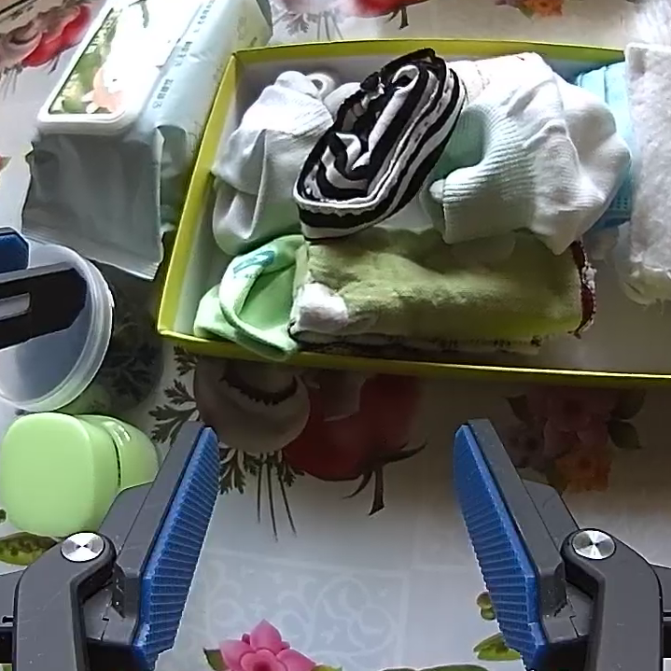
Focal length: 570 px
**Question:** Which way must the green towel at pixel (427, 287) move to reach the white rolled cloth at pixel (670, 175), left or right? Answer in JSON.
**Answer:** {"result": "right"}

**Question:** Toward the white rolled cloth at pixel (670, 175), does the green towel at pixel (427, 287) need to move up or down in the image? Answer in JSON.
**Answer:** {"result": "up"}

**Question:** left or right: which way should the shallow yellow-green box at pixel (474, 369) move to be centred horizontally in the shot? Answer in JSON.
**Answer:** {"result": "left"}

